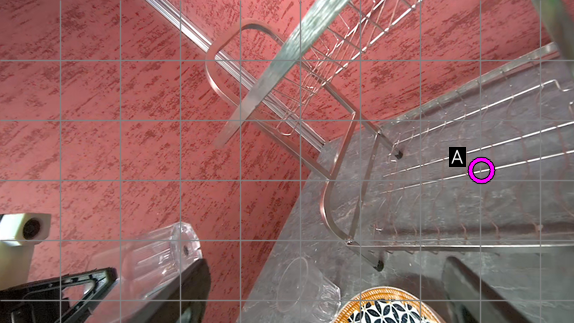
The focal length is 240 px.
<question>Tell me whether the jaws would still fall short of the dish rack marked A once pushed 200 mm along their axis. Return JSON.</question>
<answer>{"value": true}</answer>
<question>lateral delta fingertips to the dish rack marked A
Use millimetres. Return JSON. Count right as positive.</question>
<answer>{"right_mm": 253}</answer>
